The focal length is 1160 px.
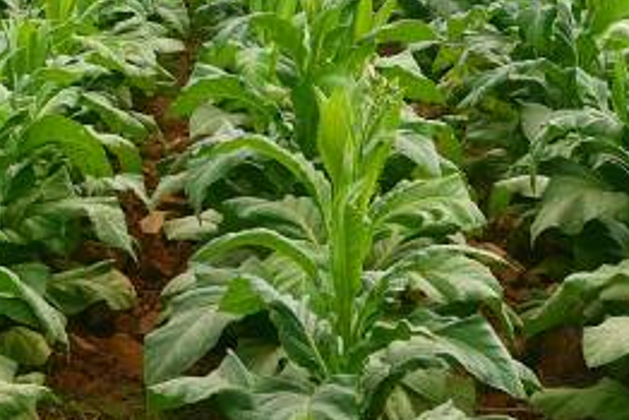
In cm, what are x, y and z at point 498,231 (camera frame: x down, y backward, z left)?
(10, -554, -87)

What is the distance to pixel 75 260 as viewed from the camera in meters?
5.10

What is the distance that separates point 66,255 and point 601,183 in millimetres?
2201

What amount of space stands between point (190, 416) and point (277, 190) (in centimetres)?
99

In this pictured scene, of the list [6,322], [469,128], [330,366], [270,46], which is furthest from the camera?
[469,128]

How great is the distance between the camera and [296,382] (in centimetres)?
307

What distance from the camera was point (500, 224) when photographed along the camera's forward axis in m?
5.59

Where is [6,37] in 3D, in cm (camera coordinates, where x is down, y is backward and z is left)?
(-74, -498, 132)

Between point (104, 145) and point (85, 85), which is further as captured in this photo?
point (85, 85)

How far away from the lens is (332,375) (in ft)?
9.76

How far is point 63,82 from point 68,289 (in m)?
0.78

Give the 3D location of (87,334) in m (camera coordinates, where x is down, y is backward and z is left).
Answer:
(0.49, -4.62, 0.89)

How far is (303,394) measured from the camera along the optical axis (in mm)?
2943

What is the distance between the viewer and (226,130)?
4.23 m

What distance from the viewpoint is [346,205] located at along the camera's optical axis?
3.15 meters

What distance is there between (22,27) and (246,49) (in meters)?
0.91

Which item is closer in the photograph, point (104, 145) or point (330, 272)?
point (330, 272)

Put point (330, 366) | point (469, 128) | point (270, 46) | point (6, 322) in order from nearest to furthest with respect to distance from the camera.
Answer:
point (330, 366), point (6, 322), point (270, 46), point (469, 128)

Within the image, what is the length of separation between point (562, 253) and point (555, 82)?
0.95 m

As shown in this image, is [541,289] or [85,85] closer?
[541,289]

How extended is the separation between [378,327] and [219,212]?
1.60 m

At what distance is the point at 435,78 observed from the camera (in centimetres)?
752

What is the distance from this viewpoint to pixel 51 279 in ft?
14.5
